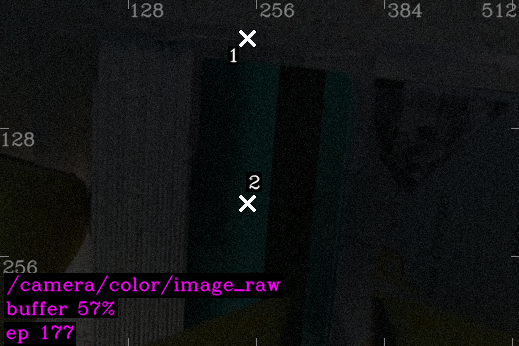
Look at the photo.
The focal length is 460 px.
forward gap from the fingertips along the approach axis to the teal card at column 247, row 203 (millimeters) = 11
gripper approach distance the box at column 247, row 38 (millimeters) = 71
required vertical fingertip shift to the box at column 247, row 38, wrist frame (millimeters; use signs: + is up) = 41
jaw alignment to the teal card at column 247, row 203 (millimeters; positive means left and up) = [18, 21]
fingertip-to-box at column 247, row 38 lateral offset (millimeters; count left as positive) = 26
